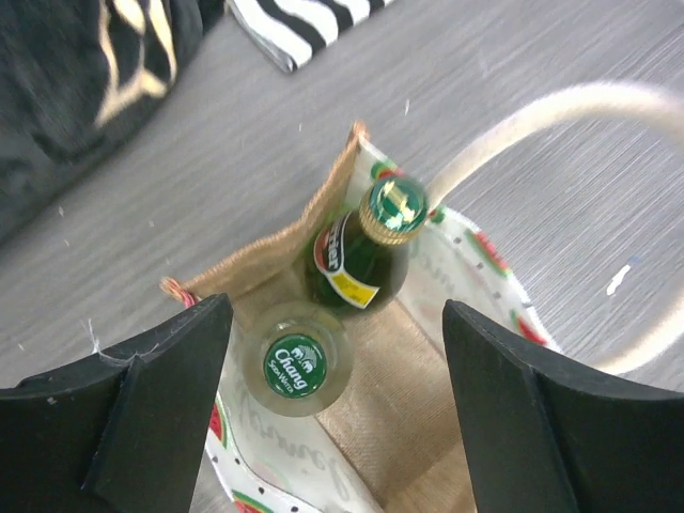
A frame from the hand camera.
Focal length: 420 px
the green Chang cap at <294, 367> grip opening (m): 0.026
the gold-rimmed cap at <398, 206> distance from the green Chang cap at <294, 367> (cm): 7.8
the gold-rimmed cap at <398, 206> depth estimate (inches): 6.7
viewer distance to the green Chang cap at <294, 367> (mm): 172
